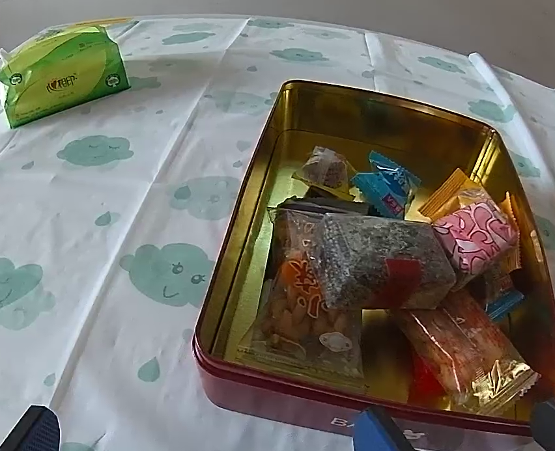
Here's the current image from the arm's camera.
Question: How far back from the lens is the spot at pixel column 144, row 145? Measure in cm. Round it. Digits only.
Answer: 32

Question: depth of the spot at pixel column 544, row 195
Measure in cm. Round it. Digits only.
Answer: 32

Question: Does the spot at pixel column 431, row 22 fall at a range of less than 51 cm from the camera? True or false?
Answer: false

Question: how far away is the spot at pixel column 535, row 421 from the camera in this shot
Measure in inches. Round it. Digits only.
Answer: 4

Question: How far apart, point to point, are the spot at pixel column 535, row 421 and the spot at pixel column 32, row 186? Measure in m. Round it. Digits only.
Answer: 0.35

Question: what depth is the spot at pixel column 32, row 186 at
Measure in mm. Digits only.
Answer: 282

